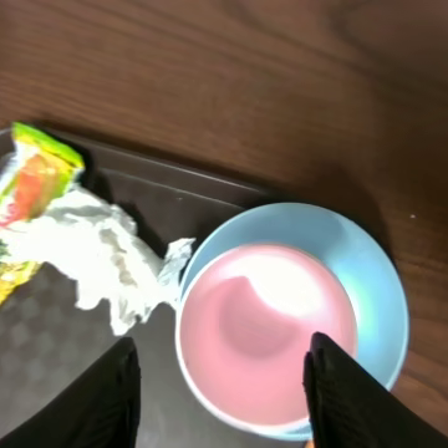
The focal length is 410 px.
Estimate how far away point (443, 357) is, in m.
0.25
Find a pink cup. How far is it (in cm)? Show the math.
Location: (264, 298)
Edges: (210, 409), (314, 258)
Size in the image = sqrt((314 - 210)^2 + (409 - 258)^2) = 183 px
True size ≈ 7.8 cm
Depth = focal length * true size / size in the image = 410 * 7.8 / 183 = 17.5 cm
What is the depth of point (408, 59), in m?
0.29
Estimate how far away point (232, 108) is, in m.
0.29
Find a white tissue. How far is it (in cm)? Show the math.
Location: (82, 238)
Edges: (76, 303), (120, 208)
Size in the image = sqrt((120 - 76)^2 + (303 - 208)^2) = 105 px
True size ≈ 6.5 cm
Depth = focal length * true size / size in the image = 410 * 6.5 / 105 = 25.4 cm
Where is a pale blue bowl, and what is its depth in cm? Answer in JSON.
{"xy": [303, 225], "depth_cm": 22.2}
